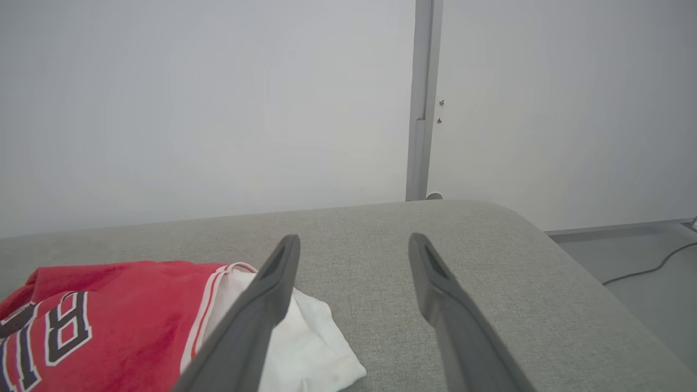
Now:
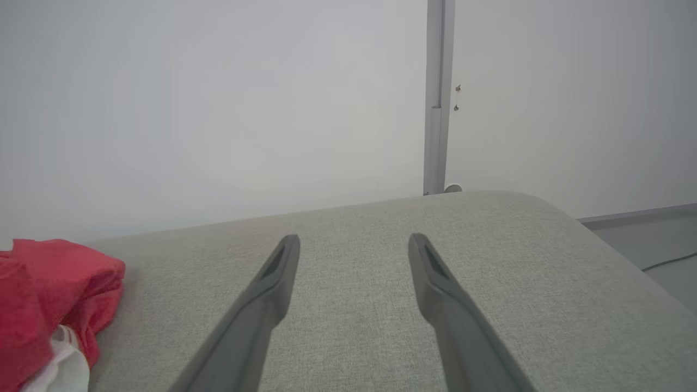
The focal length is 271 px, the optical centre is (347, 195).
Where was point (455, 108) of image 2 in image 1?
[438, 121]
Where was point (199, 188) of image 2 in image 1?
[188, 184]
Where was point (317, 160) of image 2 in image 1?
[305, 162]
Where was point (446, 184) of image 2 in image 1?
[428, 192]
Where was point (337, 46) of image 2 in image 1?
[329, 56]
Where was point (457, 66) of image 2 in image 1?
[441, 82]
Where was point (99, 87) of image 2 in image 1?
[95, 80]
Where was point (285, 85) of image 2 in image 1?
[278, 90]
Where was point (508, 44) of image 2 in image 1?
[489, 65]
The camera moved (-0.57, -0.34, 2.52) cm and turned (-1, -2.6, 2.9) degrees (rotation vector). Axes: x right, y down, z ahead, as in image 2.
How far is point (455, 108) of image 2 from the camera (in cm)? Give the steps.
Match in image 1: (438, 121)
Lens distortion: small
With the camera's turn undone = (438, 121) rotated by (1, 2.6, -2.9) degrees = (448, 110)
Parallax in x = 448 - 455 = -7 px, too small to triangulate
Estimated depth ≈ 56.7 cm
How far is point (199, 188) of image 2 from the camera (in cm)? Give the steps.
Match in image 1: (188, 184)
Lens distortion: small
With the camera's turn undone = (188, 184) rotated by (1, 2.6, -2.9) degrees = (204, 187)
Parallax in x = 204 - 199 = 5 px, too small to triangulate
Estimated depth ≈ 56.0 cm
